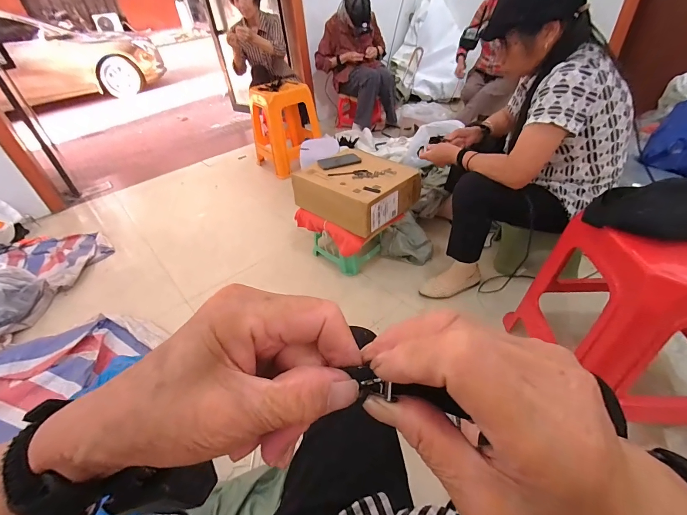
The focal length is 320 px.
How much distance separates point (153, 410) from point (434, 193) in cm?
150.5

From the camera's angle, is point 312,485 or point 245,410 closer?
point 245,410

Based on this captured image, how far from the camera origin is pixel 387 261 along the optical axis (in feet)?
4.393

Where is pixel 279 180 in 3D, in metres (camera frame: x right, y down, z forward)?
(-0.414, -0.498, 2.092)

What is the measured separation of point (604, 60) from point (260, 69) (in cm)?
221.7

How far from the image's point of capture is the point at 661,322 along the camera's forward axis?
1.911ft

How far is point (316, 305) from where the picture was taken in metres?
0.142

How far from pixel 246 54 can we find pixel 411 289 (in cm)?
207.1

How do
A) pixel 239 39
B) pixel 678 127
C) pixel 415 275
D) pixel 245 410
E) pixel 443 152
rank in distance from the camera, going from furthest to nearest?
pixel 239 39, pixel 678 127, pixel 415 275, pixel 443 152, pixel 245 410

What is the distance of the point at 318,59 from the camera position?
2.518 m

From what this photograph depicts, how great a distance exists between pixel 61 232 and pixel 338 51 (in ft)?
7.336

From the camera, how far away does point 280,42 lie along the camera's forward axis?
2.272m

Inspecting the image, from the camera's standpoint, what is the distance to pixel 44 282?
1.377 m

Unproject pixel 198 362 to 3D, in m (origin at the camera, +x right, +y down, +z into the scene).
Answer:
(-0.056, 0.041, 0.126)

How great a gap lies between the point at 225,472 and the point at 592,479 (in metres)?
0.929

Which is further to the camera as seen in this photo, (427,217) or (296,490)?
(427,217)

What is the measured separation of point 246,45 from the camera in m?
2.091

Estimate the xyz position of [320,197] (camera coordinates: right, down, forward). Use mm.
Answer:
(-86, -223, 1211)

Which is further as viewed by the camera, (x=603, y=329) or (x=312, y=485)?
(x=603, y=329)

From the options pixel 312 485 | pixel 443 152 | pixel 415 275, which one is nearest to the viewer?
pixel 312 485

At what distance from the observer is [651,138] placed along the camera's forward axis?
1.537m

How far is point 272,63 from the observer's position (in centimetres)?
225.6

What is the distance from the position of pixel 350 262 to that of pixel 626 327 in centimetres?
88.2
